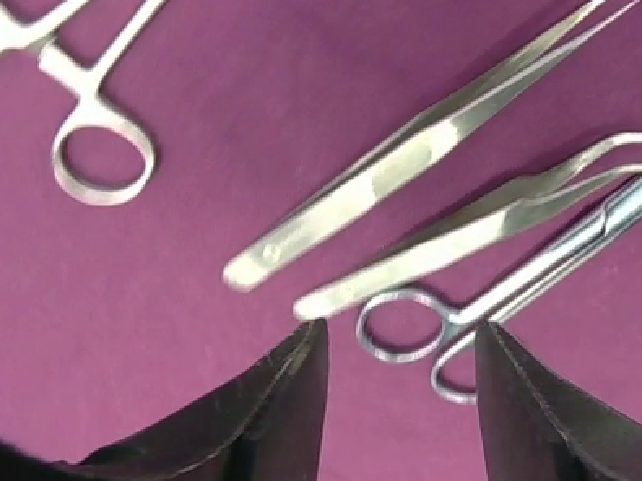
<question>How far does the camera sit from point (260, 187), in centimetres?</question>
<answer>About 17.1 cm</answer>
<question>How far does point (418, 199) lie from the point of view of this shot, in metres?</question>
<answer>About 0.164 m</answer>
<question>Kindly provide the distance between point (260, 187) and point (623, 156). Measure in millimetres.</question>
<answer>About 92 mm</answer>
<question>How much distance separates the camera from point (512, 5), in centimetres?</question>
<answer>About 13.0 cm</answer>
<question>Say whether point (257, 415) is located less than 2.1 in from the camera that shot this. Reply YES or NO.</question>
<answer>NO</answer>
